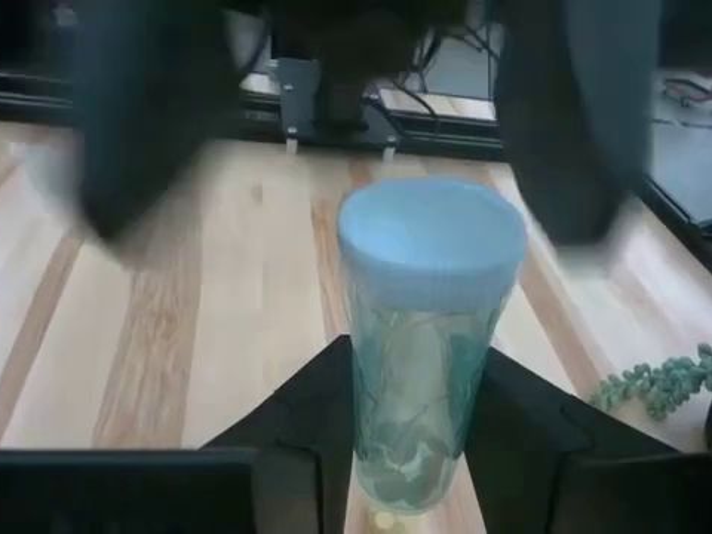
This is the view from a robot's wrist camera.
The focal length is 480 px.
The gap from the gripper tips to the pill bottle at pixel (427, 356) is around 3.1 centimeters.
